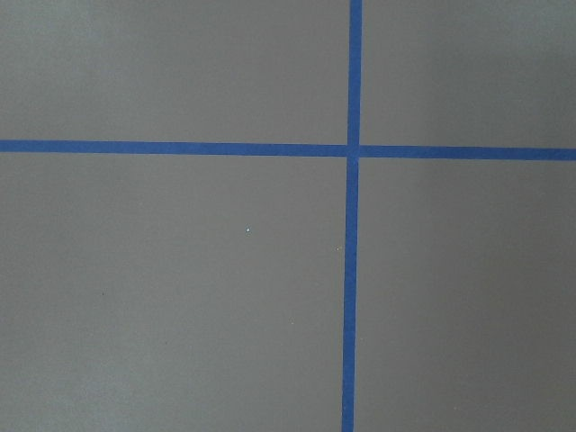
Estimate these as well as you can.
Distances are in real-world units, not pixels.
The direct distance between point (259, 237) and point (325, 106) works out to 12.1 cm.
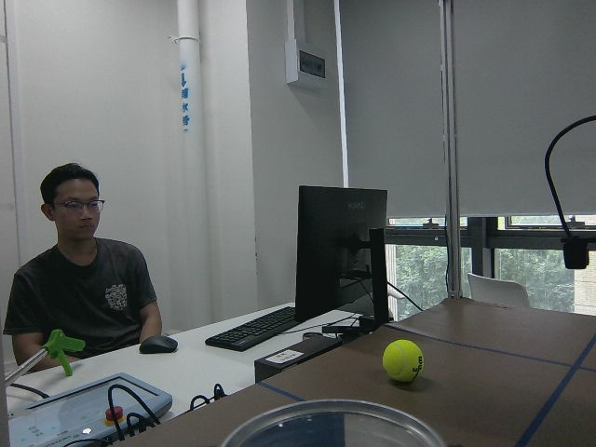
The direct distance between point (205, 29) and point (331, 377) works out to 234.4 cm.
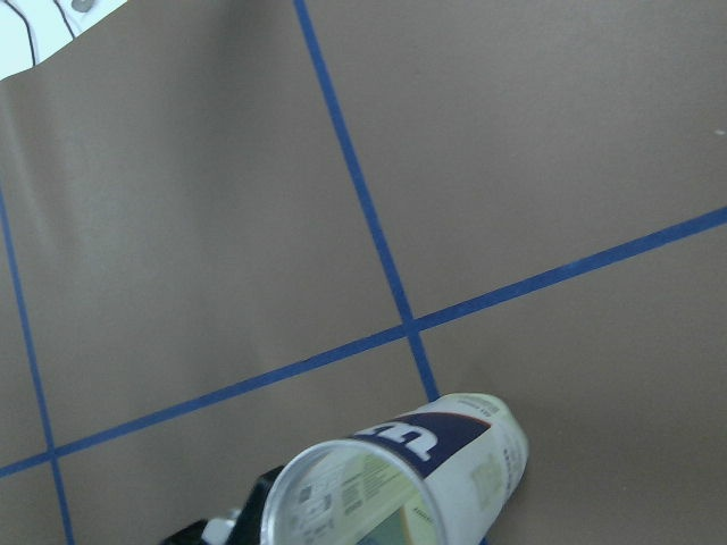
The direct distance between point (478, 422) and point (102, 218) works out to 42.0 cm.
